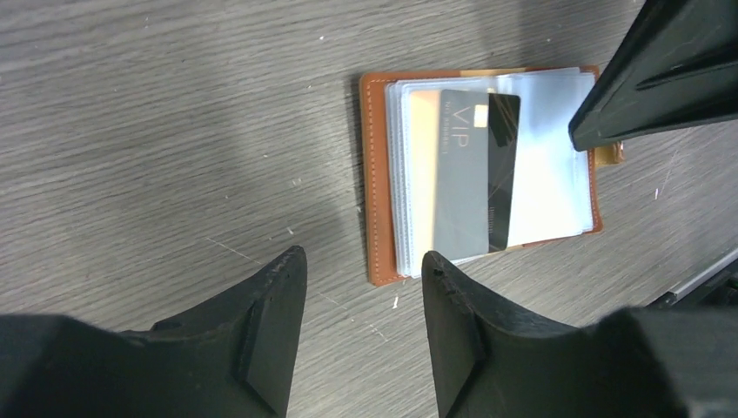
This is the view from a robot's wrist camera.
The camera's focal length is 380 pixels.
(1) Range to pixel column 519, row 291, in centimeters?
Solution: About 24 centimeters
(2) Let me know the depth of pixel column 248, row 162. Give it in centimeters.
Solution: About 16 centimeters
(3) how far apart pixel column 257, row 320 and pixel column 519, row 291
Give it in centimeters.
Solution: About 20 centimeters
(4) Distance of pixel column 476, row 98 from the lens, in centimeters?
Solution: About 19 centimeters
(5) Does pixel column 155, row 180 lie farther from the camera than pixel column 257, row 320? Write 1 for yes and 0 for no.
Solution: 1
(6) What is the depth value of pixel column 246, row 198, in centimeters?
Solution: About 16 centimeters
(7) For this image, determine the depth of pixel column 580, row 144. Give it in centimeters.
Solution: About 18 centimeters
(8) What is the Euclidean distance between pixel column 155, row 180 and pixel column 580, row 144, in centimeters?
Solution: About 19 centimeters
